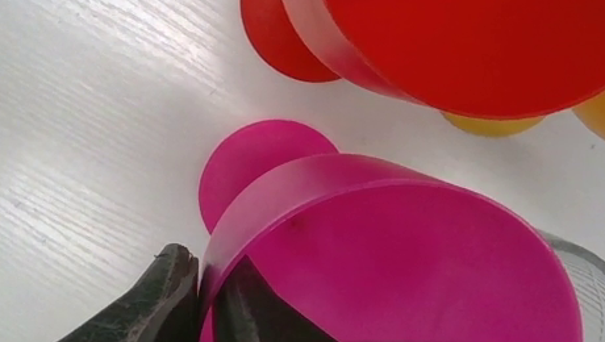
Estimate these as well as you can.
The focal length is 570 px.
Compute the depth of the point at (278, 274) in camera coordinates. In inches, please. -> 6.9 inches
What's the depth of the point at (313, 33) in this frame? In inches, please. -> 5.4 inches
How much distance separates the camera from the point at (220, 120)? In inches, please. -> 10.8 inches
